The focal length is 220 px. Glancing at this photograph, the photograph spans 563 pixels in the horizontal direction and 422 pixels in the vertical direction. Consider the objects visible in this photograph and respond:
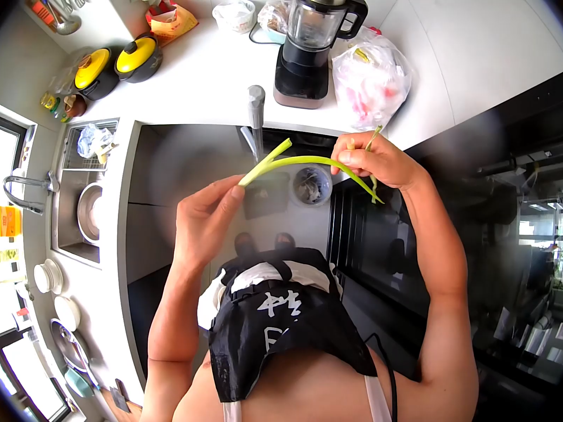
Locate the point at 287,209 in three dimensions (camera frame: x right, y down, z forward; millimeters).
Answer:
(35, -6, 1353)

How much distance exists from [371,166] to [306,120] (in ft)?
1.848

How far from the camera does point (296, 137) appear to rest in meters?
1.162

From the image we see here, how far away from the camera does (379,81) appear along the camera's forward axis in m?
0.564

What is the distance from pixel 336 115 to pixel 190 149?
0.732m

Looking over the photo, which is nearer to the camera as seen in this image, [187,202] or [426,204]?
[187,202]

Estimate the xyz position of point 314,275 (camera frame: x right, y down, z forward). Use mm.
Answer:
(77, 153, 491)

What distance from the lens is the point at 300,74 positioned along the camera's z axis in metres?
0.634

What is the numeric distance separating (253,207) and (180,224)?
1.115 metres

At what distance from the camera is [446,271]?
26.4cm

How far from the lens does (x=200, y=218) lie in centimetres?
23.8

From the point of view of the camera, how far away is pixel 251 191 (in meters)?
1.358

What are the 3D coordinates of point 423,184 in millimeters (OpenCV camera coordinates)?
(198, -35, 254)

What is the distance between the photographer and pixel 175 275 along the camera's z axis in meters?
0.248

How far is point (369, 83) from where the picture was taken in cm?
56.8

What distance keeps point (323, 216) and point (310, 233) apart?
147mm

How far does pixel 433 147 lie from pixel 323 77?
45.4 centimetres

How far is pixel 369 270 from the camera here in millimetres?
1459

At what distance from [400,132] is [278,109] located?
0.450 m
